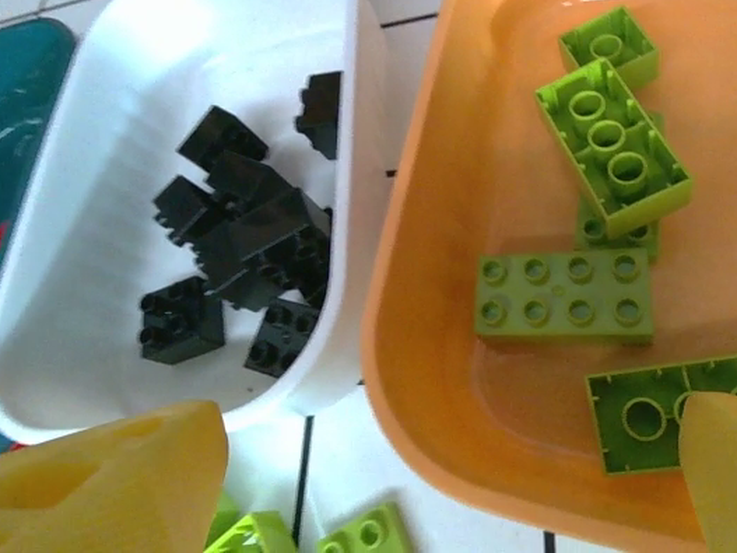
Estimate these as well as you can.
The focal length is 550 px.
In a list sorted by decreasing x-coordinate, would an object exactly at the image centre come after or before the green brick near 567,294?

after

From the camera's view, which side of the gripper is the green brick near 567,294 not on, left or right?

left

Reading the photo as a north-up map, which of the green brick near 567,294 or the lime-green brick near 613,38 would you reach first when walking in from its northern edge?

the lime-green brick

